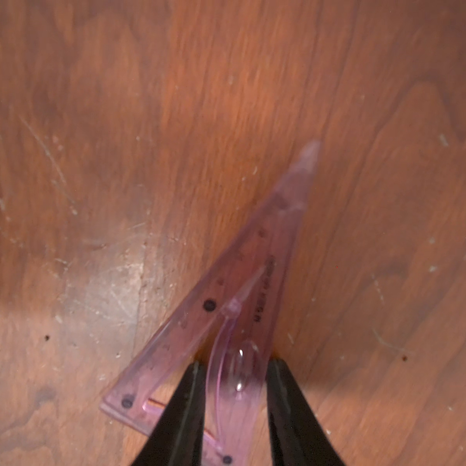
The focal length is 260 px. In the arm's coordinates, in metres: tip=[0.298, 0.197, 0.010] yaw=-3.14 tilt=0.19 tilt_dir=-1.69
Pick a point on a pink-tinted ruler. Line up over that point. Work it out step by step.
Pink-tinted ruler: pixel (233, 298)
Going straight down, the gripper lands at: (242, 377)
Gap right in the image ≈ -0.003 m
Gap up in the image ≈ 0.030 m
Image right, in the arm's axes = (cos(yaw), sin(yaw)) = (cos(-3.14), sin(-3.14)) = (-1.000, -0.002)
Image up, in the arm's axes = (-sin(yaw), cos(yaw)) = (0.002, -1.000)
Move = gap right · image right + gap up · image up = -0.003 · (-1.000, -0.002) + 0.030 · (0.002, -1.000) = (0.003, -0.030) m
New position = tip + move = (0.298, 0.197) + (0.003, -0.030) = (0.301, 0.167) m
Distance to move = √(0.003² + (-0.030)²) = 0.030 m
Lined up to begin with (within 0.02 m)? 0.030 ≥ 0.02, so no
